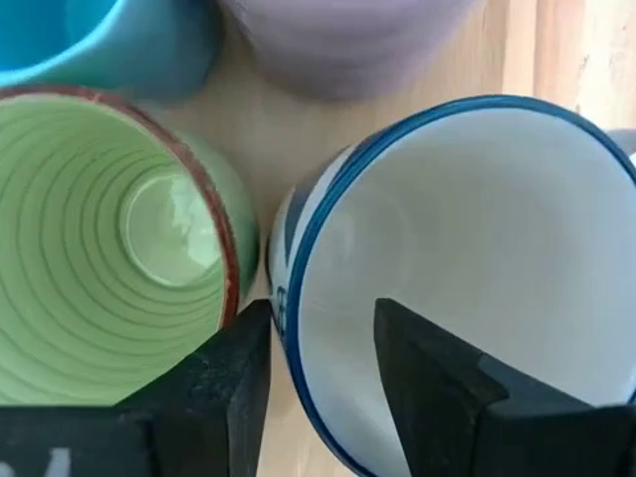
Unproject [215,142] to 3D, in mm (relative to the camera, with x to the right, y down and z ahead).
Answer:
(-53, -49, 216)

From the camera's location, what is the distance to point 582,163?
0.108 m

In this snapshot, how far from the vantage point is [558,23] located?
240 millimetres

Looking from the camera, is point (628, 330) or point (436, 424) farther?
point (628, 330)

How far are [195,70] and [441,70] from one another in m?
0.118

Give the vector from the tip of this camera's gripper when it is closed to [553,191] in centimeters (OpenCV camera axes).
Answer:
(6.1, -3.2, 1.0)

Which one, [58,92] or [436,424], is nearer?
[436,424]

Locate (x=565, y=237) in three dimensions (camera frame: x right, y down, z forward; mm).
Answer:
(68, 0, 124)

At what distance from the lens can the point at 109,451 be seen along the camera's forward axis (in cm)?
3.4

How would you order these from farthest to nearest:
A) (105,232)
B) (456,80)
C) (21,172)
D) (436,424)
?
(456,80) > (105,232) > (21,172) > (436,424)

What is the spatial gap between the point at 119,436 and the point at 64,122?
11.2 cm

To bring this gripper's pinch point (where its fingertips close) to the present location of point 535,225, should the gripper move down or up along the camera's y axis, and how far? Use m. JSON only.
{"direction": "up", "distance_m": 0.023}

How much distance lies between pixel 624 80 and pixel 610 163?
0.606 ft

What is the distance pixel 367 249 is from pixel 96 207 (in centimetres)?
11.4

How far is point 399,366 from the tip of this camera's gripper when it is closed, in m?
0.027

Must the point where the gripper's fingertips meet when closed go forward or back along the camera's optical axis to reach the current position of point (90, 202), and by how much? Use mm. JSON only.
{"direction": "forward", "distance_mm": 51}

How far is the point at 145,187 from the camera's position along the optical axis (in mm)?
196

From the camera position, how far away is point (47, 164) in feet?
0.426

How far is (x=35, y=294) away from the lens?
0.426 ft

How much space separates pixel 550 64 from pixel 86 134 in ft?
0.776

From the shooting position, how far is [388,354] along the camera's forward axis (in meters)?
0.094

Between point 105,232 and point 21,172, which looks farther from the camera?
point 105,232

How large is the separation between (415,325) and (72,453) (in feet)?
0.221

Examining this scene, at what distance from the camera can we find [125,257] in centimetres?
18.3

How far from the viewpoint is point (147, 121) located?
98 millimetres

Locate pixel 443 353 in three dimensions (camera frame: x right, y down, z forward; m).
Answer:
(0.021, 0.020, 0.076)

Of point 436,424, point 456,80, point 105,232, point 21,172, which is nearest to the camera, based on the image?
point 436,424
